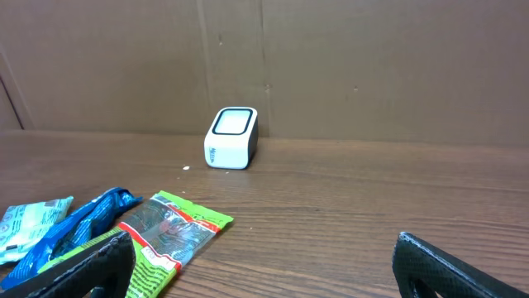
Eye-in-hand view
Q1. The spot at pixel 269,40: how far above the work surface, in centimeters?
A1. Relative to the work surface, the height of the spot at pixel 269,40 is 22.4 centimetres.

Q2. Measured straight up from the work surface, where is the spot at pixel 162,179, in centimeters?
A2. Relative to the work surface, the height of the spot at pixel 162,179 is 0.0 centimetres.

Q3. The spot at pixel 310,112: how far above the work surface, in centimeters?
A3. Relative to the work surface, the height of the spot at pixel 310,112 is 6.1 centimetres.

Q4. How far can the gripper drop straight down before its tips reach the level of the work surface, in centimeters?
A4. To bring its tips level with the work surface, the hand must descend 18.8 centimetres.

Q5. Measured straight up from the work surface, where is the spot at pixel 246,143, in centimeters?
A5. The spot at pixel 246,143 is 5.2 centimetres above the work surface.

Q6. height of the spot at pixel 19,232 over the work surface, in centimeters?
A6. The spot at pixel 19,232 is 3.1 centimetres above the work surface.

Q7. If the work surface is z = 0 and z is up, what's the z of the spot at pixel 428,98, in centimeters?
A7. The spot at pixel 428,98 is 9.6 centimetres above the work surface.

